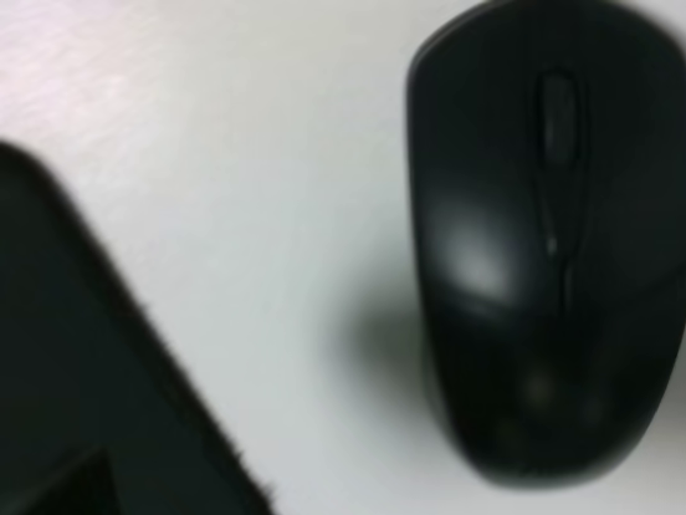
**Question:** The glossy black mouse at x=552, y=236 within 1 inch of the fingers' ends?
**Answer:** No

